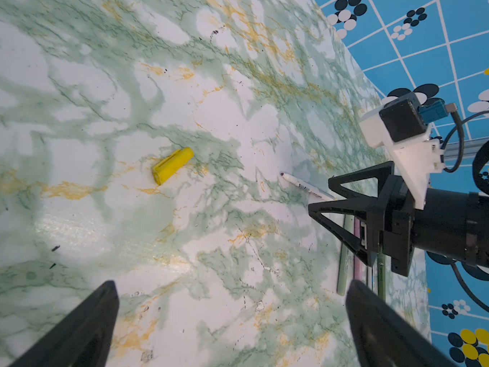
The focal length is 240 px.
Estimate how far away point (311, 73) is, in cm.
41.1
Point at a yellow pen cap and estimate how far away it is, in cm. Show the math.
Position in the image: (172, 165)
Endpoints: (154, 178), (190, 147)
Span in the image = √((190 − 154)² + (178 − 147)²) = 48 px
Real span ≈ 4.1 cm
Distance = focal length × real span ÷ span in the image = 240 × 4.1 ÷ 48 = 20.5 cm
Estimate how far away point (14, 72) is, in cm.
15.6
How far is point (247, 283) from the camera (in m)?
0.250
